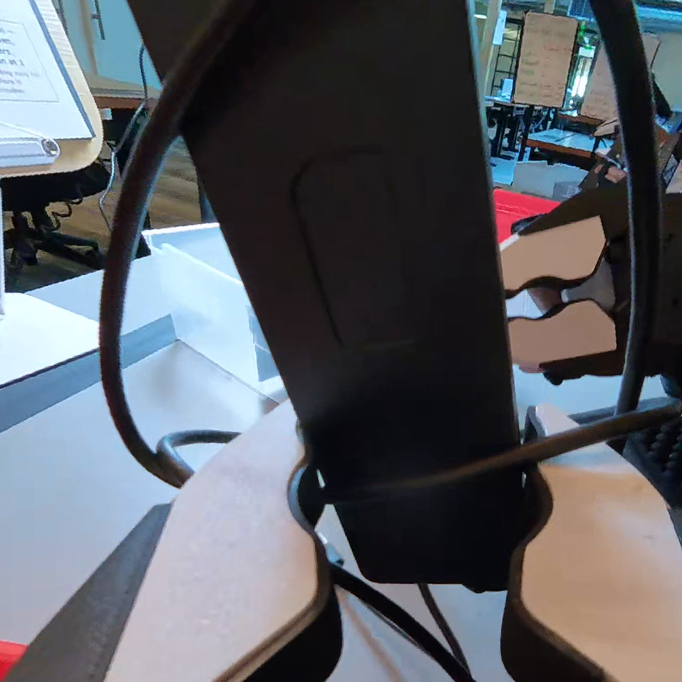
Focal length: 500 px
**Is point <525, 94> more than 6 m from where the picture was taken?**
Nope

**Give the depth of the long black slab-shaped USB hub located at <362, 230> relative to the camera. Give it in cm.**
Roughly 8.5 cm

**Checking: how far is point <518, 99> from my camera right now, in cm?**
Roughly 239.7 cm

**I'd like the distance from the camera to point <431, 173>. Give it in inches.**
Roughly 3.1 in

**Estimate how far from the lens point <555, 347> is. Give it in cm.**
Roughly 24.3 cm

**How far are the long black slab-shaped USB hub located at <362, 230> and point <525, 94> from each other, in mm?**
Roughly 2675 mm

